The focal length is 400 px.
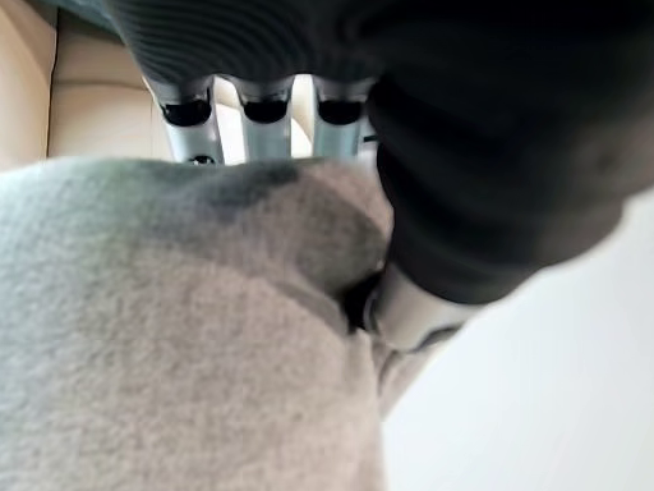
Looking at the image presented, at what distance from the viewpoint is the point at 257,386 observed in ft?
0.324

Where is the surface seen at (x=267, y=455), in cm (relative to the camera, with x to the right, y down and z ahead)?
(-1.5, 5.2, 9.7)

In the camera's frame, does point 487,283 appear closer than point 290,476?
Yes

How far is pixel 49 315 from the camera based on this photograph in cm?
9.2

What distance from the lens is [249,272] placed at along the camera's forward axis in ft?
0.342

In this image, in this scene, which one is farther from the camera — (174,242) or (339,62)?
(174,242)

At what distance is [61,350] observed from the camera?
90 mm

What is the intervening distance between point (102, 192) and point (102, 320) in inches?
1.29

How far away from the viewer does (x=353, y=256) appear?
111 millimetres

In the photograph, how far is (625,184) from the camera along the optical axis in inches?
2.11

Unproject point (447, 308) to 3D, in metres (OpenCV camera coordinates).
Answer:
(0.025, 0.013, 0.082)

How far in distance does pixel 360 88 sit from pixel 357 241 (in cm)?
4.0

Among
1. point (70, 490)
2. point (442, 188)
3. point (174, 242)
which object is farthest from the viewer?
point (174, 242)

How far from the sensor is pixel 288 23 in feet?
0.214

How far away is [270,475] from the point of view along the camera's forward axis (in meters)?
0.096

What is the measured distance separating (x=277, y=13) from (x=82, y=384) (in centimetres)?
8.4

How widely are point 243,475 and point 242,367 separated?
0.025 meters

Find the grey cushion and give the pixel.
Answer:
(109, 354)
